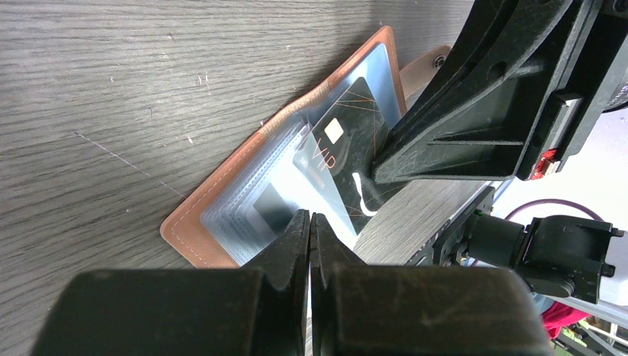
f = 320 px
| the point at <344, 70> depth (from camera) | 6.7 inches. |
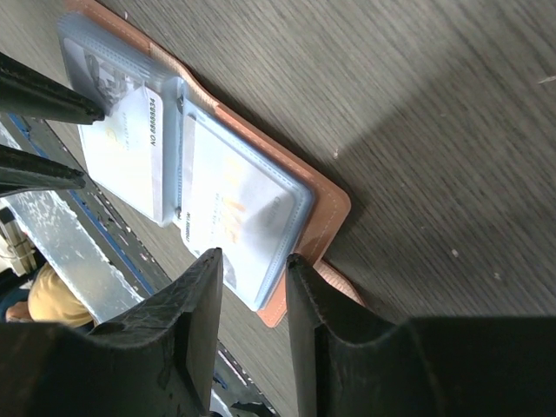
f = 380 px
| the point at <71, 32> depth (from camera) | 5.8 inches. |
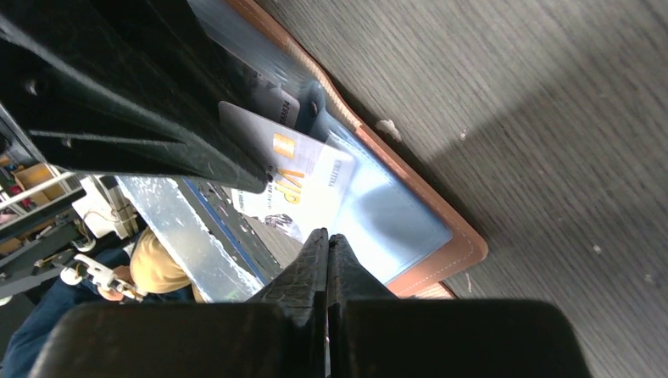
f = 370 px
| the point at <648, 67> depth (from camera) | 2.6 inches. |
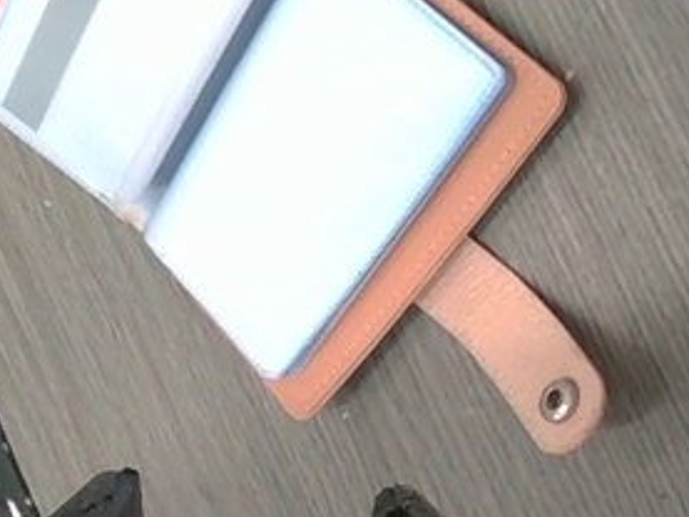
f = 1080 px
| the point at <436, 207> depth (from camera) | 10.0 inches. |
